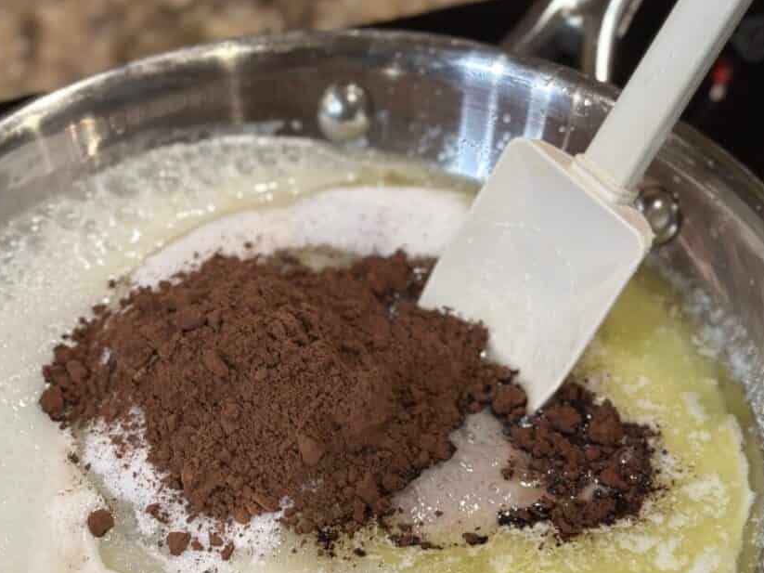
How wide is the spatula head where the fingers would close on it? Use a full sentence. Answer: Edge to edge, the spatula head spans 0.040m.
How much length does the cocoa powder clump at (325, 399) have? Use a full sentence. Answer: The maximum extent of the cocoa powder clump at (325, 399) is roughly 0.129m.
